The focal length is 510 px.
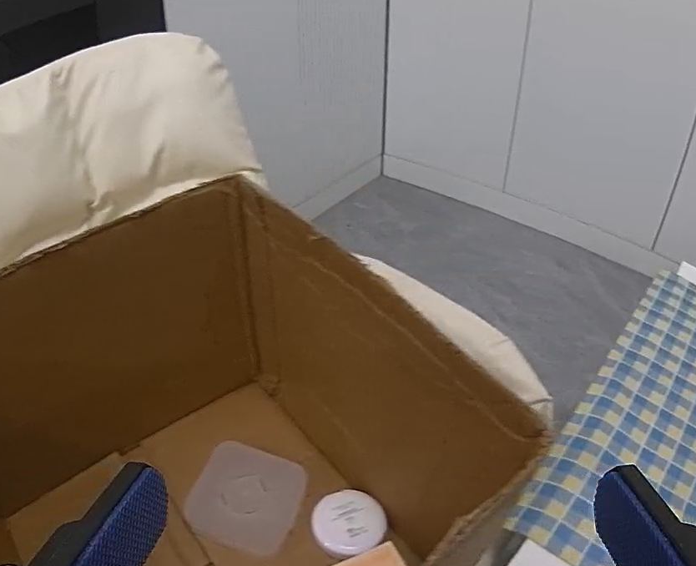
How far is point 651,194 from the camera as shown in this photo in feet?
3.826

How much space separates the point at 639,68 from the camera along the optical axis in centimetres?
102.2

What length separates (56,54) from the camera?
69.3 centimetres

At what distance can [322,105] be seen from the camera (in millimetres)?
1333

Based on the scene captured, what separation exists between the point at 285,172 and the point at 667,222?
1030 mm

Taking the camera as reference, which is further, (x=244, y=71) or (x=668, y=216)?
(x=668, y=216)

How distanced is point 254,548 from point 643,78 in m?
1.260

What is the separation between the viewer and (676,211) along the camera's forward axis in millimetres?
1139

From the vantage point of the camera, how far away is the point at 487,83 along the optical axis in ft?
4.300

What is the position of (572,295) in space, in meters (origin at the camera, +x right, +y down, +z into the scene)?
(0.572, 0.027, 1.224)

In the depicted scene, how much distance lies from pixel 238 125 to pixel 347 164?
105.1 centimetres

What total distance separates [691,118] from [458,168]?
71.9 centimetres

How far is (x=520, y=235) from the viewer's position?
4.697 feet

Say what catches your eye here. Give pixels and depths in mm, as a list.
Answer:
- box (90, 360): 344 mm
- round jar (349, 519): 360 mm
- square lid (247, 497): 358 mm
- cream chair (7, 175): 407 mm

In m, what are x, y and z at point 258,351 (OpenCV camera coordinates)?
(-0.082, 0.062, 0.460)

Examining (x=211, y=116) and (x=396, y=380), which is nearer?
(x=396, y=380)

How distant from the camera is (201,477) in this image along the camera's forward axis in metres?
0.367

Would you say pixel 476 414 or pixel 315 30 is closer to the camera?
pixel 476 414
